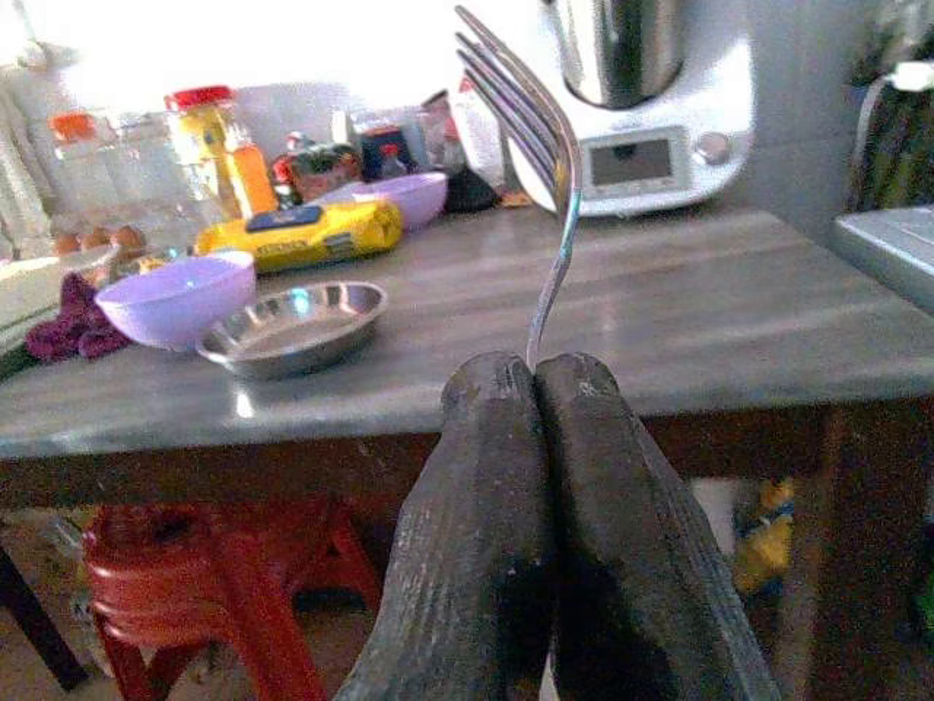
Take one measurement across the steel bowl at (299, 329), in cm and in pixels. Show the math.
True size ~ 14.7 cm
Opposite edges: (197, 350), (381, 313)
Size in pixels = sqrt((381 - 197)**2 + (350 - 313)**2) = 188 px
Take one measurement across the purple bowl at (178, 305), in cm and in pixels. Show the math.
True size ~ 12.6 cm
Opposite edges: (117, 327), (255, 280)
Size in pixels = sqrt((255 - 117)**2 + (327 - 280)**2) = 146 px
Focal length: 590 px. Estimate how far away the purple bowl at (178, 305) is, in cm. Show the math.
Distance from the camera = focal length * true size / size in pixels = 590 * 12.6 / 146 = 50.9 cm
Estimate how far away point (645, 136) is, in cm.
69.1
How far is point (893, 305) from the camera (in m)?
0.396
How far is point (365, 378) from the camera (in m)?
0.431
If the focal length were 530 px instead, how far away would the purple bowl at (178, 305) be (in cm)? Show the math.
Distance from the camera = focal length * true size / size in pixels = 530 * 12.6 / 146 = 45.7 cm
